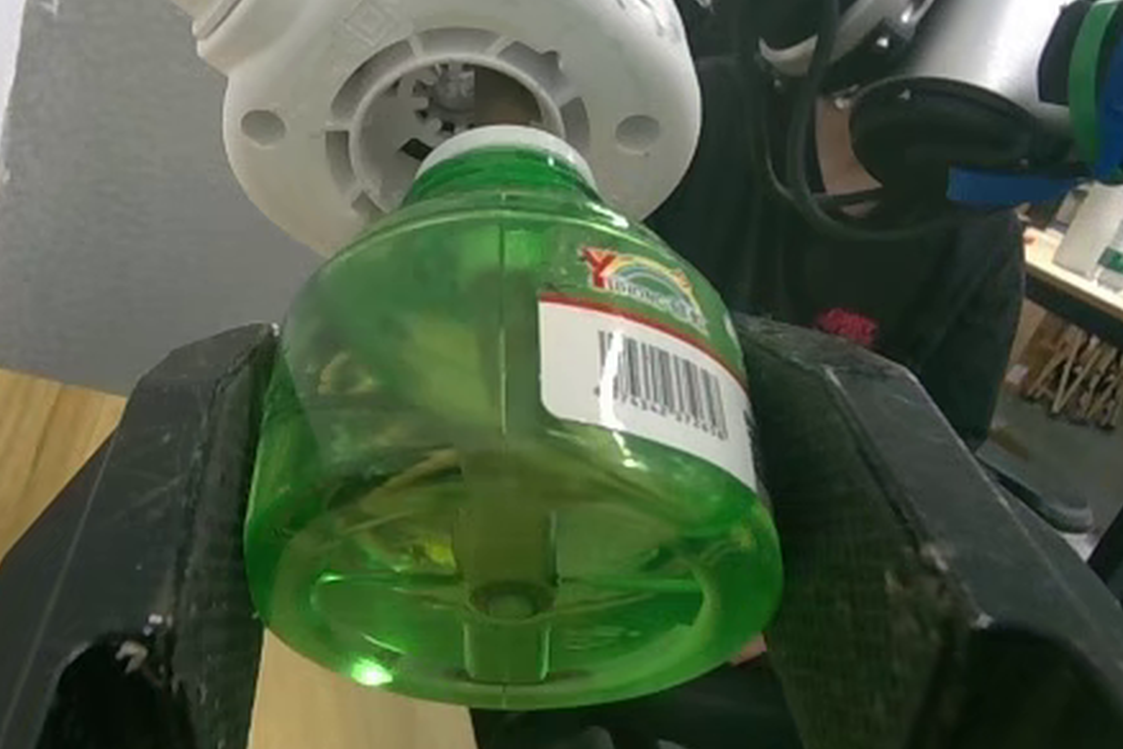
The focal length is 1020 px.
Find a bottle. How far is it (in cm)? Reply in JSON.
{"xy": [516, 462], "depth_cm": 6.4}
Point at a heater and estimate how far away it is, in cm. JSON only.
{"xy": [442, 26], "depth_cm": 11.9}
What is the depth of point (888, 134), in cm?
32.1
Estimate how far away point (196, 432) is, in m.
0.074
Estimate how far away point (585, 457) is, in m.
0.064
